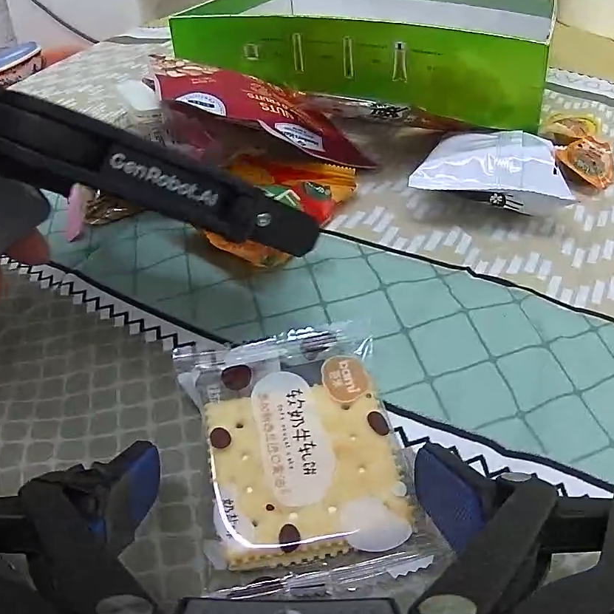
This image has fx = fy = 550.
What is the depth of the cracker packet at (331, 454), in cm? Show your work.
True size ≈ 5.1 cm
Edge pixels: (210, 475), (398, 444)
Size in pixels = √((398 − 210)² + (475 − 444)²) = 191 px
Depth = focal length × true size / size in pixels = 550 × 5.1 / 191 = 14.7 cm
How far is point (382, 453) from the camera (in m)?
0.140
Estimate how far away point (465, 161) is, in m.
0.245
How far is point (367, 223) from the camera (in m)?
0.267
